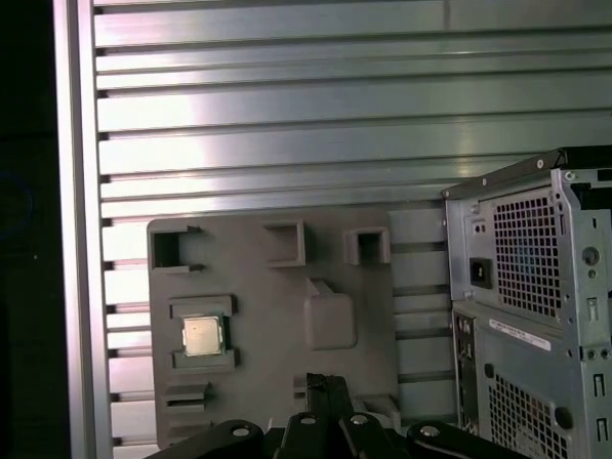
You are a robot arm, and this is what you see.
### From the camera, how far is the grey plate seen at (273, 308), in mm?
365 mm

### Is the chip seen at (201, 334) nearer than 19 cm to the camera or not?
no

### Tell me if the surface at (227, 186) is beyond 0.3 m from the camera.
yes

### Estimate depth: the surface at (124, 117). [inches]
14.8 in

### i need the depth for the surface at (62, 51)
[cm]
37.5 cm

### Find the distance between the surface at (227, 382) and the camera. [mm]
361 mm

